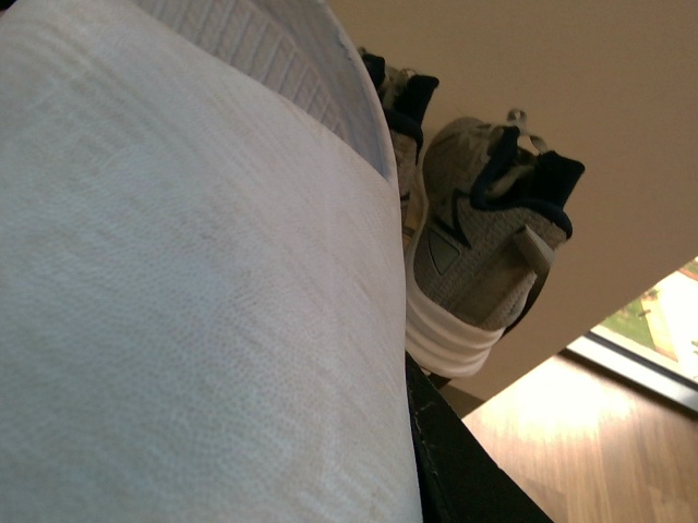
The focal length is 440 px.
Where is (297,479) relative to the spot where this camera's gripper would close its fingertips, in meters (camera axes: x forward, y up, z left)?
(-0.043, -0.006, 0.015)

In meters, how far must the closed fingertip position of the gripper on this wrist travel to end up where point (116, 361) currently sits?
0.059

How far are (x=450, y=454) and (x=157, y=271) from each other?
51 millimetres

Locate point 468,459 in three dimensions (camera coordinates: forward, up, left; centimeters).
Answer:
(6.5, -2.9, -1.8)

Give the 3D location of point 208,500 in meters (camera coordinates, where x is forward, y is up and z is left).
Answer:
(0.053, -0.029, 0.017)

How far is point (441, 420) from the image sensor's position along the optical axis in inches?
2.81

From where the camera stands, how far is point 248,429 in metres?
0.058

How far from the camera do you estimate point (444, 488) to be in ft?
0.199

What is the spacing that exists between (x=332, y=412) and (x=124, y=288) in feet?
0.115

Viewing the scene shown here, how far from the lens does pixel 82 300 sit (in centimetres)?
6.1

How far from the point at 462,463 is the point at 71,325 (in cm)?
5.9

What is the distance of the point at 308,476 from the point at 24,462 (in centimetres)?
3.4

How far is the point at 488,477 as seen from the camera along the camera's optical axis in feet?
0.205

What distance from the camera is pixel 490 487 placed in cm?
6.1

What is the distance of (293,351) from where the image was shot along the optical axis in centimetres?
6.2

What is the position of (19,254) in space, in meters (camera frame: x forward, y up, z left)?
(0.062, 0.002, 0.048)

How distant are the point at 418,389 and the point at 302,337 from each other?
0.083 ft

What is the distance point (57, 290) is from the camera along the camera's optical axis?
0.061 m

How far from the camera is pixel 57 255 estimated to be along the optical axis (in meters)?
0.063
